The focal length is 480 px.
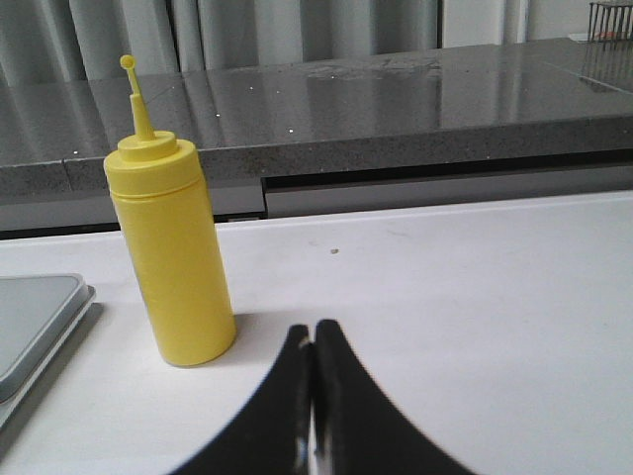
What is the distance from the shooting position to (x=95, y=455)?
30.7cm

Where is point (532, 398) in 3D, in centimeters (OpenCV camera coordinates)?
(13.7, 11.0, 31.5)

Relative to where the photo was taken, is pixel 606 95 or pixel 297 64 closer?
pixel 606 95

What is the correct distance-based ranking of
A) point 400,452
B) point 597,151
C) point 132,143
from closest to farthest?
point 400,452
point 132,143
point 597,151

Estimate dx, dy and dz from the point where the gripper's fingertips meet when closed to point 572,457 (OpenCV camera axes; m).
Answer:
(0.141, 0.099, 0.158)

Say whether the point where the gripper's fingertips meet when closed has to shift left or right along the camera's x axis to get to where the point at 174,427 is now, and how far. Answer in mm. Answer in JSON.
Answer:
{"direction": "left", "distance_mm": 97}

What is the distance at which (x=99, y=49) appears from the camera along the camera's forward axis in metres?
1.048

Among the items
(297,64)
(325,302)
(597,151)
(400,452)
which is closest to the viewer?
(400,452)

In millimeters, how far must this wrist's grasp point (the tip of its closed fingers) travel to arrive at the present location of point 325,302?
314

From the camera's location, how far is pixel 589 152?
57.3cm

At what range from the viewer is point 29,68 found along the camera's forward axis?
107.7 centimetres

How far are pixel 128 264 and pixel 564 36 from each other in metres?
1.016

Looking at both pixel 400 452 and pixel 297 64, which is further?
pixel 297 64

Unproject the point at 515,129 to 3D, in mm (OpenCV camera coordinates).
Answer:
(213, -106, 531)

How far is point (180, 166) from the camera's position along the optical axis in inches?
12.21

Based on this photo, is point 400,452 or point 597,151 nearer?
point 400,452

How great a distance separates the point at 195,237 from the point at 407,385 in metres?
0.178

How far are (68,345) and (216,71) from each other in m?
0.770

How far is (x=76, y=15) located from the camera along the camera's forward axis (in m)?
1.012

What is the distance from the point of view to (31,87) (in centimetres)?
105.4

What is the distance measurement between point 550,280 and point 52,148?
578 mm

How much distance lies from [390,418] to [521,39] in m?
1.158

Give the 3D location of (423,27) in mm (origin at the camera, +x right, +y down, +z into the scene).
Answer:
(224, -430, 1053)

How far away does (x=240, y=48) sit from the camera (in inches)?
42.31

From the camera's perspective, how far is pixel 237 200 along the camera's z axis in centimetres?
59.2

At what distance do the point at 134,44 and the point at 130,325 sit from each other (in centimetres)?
81.6

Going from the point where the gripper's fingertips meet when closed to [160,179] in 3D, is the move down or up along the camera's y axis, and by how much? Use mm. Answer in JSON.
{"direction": "up", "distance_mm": 61}
